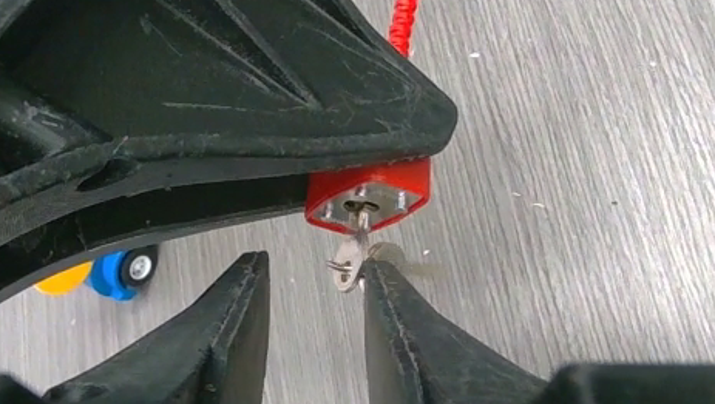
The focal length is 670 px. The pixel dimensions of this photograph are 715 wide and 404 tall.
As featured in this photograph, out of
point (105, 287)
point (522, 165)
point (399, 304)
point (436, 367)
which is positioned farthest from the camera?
point (105, 287)

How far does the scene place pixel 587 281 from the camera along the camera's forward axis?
27.5cm

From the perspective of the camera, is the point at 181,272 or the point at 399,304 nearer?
the point at 399,304

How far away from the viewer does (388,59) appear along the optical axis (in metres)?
0.14

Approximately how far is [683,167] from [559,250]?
0.06 m

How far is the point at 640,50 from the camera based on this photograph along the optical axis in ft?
0.91

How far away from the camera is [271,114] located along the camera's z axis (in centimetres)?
12.1

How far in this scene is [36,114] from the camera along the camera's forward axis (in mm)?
90

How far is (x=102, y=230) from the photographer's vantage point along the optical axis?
0.463 feet

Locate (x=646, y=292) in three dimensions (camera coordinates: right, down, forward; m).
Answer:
(0.111, 0.035, 0.264)

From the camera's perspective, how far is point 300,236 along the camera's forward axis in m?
0.35

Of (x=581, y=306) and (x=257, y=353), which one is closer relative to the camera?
(x=257, y=353)

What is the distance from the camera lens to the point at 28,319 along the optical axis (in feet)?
1.55

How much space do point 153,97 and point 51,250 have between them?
46 millimetres

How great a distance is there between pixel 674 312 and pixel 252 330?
20.0 centimetres

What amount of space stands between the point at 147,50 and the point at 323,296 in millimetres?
241

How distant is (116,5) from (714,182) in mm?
229

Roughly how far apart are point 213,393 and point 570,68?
9.93 inches

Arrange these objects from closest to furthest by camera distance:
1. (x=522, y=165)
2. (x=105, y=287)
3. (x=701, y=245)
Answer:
(x=701, y=245)
(x=522, y=165)
(x=105, y=287)

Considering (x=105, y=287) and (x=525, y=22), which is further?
(x=105, y=287)

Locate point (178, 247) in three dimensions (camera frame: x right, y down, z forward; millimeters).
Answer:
(-109, 27, 401)

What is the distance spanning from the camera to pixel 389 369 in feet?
0.30

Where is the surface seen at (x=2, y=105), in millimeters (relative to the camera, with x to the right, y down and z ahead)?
(-48, -13, 88)
